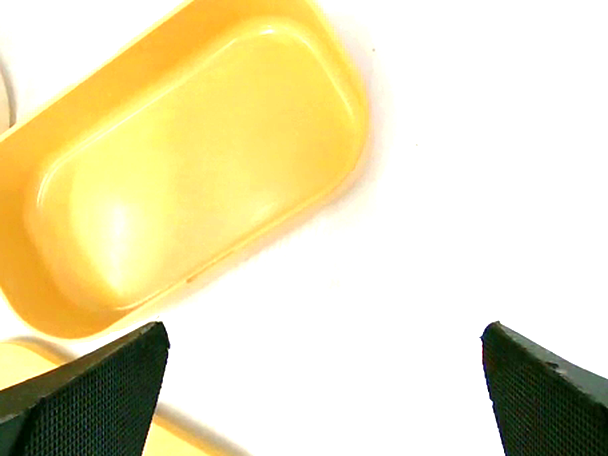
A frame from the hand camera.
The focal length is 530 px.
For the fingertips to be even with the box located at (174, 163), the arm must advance 126 millimetres.
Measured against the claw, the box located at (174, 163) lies left.
